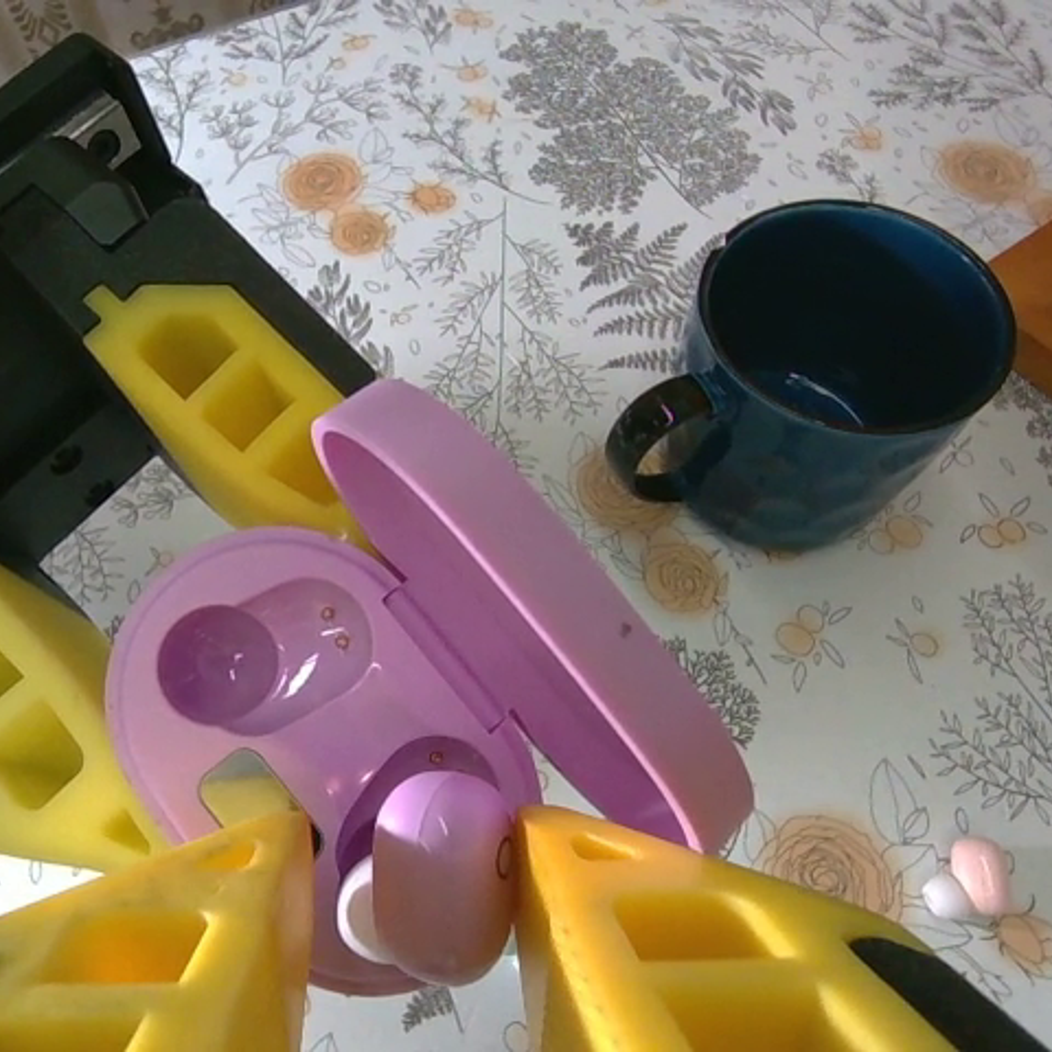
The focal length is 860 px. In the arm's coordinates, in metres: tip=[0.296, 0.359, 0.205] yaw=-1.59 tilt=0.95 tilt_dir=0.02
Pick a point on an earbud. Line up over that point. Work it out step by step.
Earbud: pixel (435, 882)
Spot straight below the gripper: (411, 851)
Gap right in the picture ≈ 0.003 m
Gap up in the picture ≈ -0.004 m
Picture right, in the arm's axes = (cos(yaw), sin(yaw)) = (cos(-1.59), sin(-1.59)) = (-0.019, -1.000)
Picture up, in the arm's axes = (-sin(yaw), cos(yaw)) = (1.000, -0.019)
Move = gap right · picture right + gap up · picture up = 0.003 · (-0.019, -1.000) + (-0.004) · (1.000, -0.019) = (-0.004, -0.003) m
New position = tip + move = (0.296, 0.359) + (-0.004, -0.003) = (0.292, 0.356) m
Distance to move = √((-0.004)² + (-0.003)²) = 0.005 m
Lined up to begin with (within 0.02 m)? 0.005 < 0.02, so yes
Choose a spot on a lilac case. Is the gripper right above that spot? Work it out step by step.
Lilac case: pixel (310, 662)
Spot straight below the gripper: (411, 851)
Gap right in the picture ≈ -0.011 m
Gap up in the picture ≈ 0.022 m
Picture right, in the arm's axes = (cos(yaw), sin(yaw)) = (cos(-1.59), sin(-1.59)) = (-0.019, -1.000)
Picture up, in the arm's axes = (-sin(yaw), cos(yaw)) = (1.000, -0.019)
Move = gap right · picture right + gap up · picture up = -0.011 · (-0.019, -1.000) + 0.022 · (1.000, -0.019) = (0.022, 0.011) m
New position = tip + move = (0.296, 0.359) + (0.022, 0.011) = (0.318, 0.370) m
Distance to move = √(0.022² + 0.011²) = 0.025 m
Lined up (within 0.02 m)? 0.025 ≥ 0.02, so no
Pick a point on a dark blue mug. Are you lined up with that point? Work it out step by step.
Dark blue mug: pixel (849, 334)
Spot straight below the gripper: (411, 851)
Gap right in the picture ≈ 0.151 m
Gap up in the picture ≈ 0.190 m
Picture right, in the arm's axes = (cos(yaw), sin(yaw)) = (cos(-1.59), sin(-1.59)) = (-0.019, -1.000)
Picture up, in the arm's axes = (-sin(yaw), cos(yaw)) = (1.000, -0.019)
Move = gap right · picture right + gap up · picture up = 0.151 · (-0.019, -1.000) + 0.190 · (1.000, -0.019) = (0.187, -0.155) m
New position = tip + move = (0.296, 0.359) + (0.187, -0.155) = (0.483, 0.204) m
Distance to move = √(0.187² + (-0.155)²) = 0.243 m
Lined up (within 0.02 m)? 0.243 ≥ 0.02, so no
